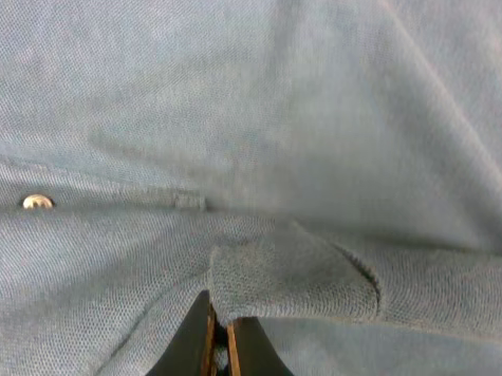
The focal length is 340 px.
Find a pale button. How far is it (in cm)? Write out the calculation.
Pixel: (37, 202)
Edge pixels: (21, 202), (54, 202)
Span in pixels = 54 - 21 = 33 px
Real span ~ 1.3 cm
Distance from the camera = focal length * real span / span in pixels = 340 * 1.3 / 33 = 13.4 cm
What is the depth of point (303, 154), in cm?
15.7
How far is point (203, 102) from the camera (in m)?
0.152
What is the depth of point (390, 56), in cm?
16.0
